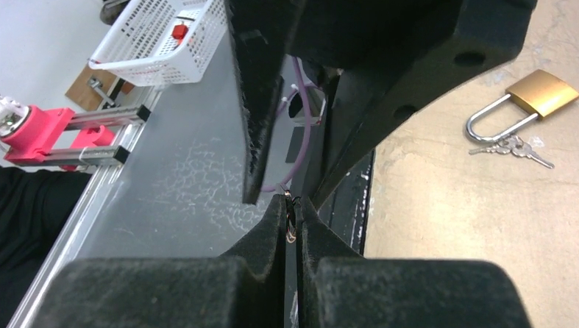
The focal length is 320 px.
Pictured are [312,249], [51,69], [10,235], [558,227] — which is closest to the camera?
[312,249]

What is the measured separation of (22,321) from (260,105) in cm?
67.7

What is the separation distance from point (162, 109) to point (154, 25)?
0.873 ft

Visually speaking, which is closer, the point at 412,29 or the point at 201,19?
the point at 412,29

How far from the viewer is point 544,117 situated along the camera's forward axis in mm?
353

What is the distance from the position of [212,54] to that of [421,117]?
1.656 feet

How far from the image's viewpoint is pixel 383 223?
0.379 metres

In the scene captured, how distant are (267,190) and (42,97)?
2.481 metres

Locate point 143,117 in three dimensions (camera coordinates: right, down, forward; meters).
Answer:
(-0.321, -0.103, 0.709)

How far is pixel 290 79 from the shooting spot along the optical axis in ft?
1.801

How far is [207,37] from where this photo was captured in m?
0.693

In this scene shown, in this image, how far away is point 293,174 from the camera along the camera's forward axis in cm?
46.0

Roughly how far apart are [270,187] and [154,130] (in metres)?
0.350

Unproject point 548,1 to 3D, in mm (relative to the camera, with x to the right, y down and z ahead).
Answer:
(363, -227, 439)

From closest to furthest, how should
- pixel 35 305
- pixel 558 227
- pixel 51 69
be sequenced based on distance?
pixel 558 227 → pixel 35 305 → pixel 51 69

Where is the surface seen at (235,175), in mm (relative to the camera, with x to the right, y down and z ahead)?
(-86, 18, 513)

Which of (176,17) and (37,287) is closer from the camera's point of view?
(37,287)

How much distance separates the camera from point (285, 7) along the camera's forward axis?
0.268 ft

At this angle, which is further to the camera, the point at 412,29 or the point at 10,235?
the point at 10,235

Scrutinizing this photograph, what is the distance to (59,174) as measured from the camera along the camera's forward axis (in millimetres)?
869

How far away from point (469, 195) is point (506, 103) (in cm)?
13.4

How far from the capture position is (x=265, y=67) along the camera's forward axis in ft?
0.338

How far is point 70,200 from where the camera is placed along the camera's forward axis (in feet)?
2.724
